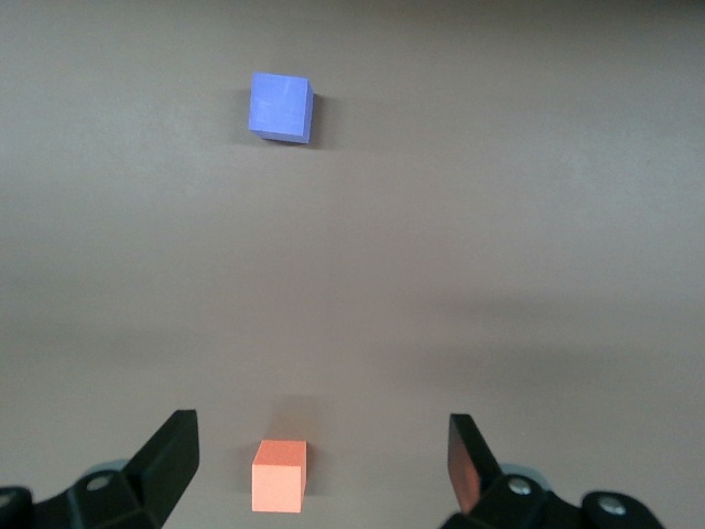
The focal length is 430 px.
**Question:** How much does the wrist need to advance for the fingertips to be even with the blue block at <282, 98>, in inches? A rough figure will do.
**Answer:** 13 in

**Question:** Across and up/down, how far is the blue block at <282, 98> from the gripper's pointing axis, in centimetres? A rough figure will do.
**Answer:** Left 6 cm and up 20 cm

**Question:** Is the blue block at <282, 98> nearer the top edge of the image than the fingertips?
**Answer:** Yes

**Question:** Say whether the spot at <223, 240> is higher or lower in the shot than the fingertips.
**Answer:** Higher

